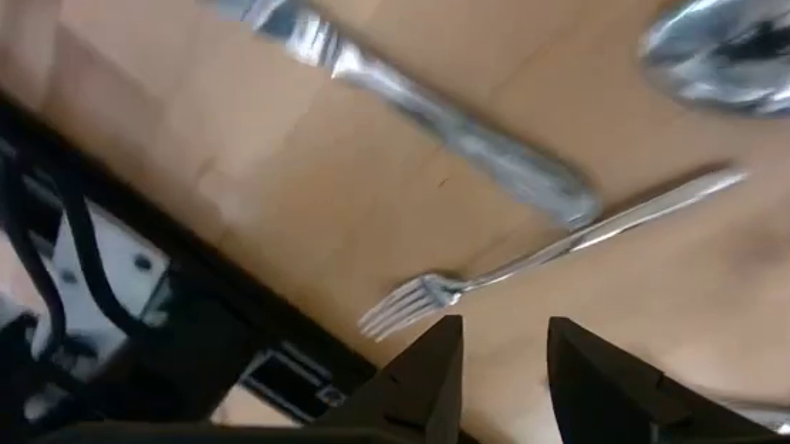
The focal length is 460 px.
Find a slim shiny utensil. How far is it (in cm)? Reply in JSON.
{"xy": [431, 291], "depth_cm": 23.4}
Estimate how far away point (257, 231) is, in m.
0.237
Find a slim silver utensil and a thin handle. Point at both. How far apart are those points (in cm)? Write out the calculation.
Slim silver utensil: at (532, 173), depth: about 18.0 cm
Thin handle: at (715, 182), depth: about 16.4 cm
Difference across the image: about 6.4 cm
Depth difference = 18.0 - 16.4 = 1.6 cm
Distance = sqrt(difference across the image^2 + depth difference^2) = sqrt(6.4^2 + 1.6^2) = 6.6 cm
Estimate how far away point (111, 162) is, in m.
0.231
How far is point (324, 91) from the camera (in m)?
0.179
